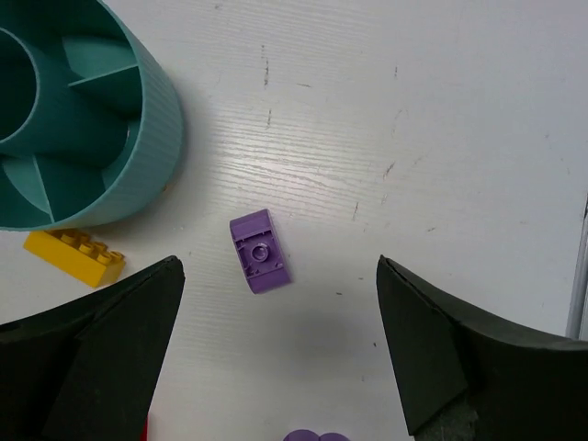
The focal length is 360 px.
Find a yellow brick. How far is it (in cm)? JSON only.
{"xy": [73, 255], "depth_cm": 26.9}
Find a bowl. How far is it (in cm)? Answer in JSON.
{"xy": [152, 138], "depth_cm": 21.7}
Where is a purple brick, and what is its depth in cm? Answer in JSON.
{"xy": [260, 252], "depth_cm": 27.7}
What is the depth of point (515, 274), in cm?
29.4
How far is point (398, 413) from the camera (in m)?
0.298
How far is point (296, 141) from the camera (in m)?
0.294
